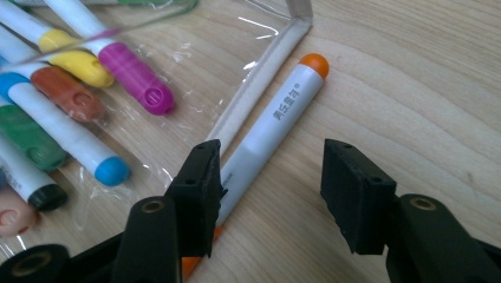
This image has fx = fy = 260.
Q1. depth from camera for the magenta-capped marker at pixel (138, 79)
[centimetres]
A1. 13.0 cm from the camera.

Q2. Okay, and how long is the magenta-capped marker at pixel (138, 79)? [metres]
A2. Approximately 0.047 m.

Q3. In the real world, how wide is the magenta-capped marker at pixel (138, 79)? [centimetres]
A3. Something like 1.6 cm.

